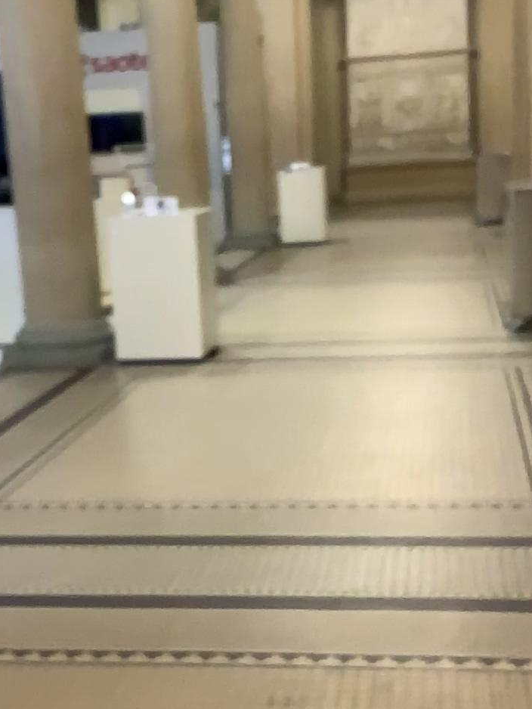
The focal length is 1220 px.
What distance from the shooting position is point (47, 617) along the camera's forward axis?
3.85 meters

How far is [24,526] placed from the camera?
4699mm

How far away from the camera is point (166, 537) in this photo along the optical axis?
4550 mm

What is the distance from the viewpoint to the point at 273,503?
481 cm

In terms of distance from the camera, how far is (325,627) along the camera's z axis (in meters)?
3.66

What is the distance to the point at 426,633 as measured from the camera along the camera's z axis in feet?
11.8

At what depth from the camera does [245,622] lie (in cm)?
373
